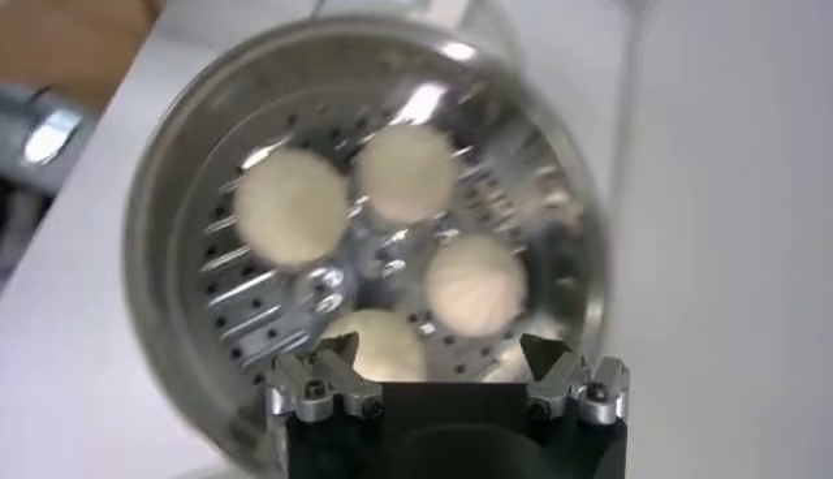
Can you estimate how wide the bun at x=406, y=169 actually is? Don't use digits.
seven centimetres
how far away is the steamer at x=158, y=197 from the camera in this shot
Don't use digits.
twenty-three centimetres
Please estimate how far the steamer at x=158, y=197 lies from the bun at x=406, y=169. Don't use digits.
fifteen centimetres
